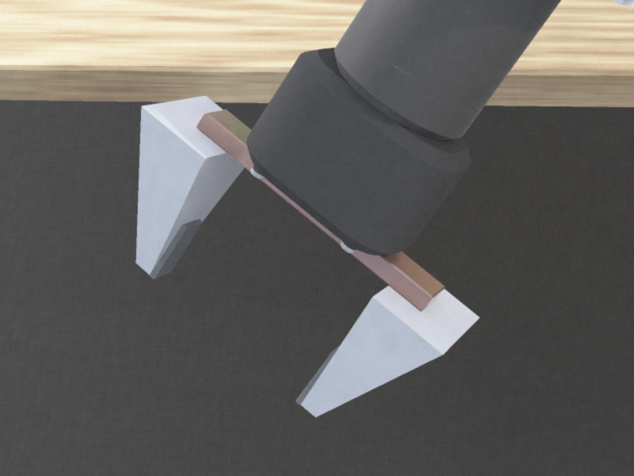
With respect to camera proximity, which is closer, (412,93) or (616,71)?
(412,93)

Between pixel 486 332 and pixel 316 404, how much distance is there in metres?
0.971

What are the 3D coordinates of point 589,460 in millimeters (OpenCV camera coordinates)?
(286, 233, 1215)

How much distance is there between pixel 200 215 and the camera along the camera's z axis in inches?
14.55

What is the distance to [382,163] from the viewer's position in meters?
0.315

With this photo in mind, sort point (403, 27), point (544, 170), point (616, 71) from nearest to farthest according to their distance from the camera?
point (403, 27) < point (616, 71) < point (544, 170)

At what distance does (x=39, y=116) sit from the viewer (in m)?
1.506

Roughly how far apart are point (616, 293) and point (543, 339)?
0.106 meters

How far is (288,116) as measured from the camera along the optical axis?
0.323 metres

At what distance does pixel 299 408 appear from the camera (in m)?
1.263

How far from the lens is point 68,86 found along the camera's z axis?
0.637 m

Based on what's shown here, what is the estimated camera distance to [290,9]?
640 mm

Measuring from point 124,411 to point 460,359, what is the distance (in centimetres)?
37.5

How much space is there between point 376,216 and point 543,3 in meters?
0.072

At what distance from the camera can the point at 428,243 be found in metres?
1.371

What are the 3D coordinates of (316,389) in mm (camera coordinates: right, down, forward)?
(0, 46, 350)

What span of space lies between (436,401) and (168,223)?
940 millimetres

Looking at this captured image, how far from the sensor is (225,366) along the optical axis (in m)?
1.296

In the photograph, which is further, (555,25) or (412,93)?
(555,25)

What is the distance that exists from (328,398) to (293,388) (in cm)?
93.5

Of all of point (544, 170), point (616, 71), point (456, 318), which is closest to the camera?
point (456, 318)

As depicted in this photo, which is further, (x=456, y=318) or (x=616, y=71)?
(x=616, y=71)

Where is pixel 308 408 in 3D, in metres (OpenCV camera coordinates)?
(-0.003, 0.052, 0.355)
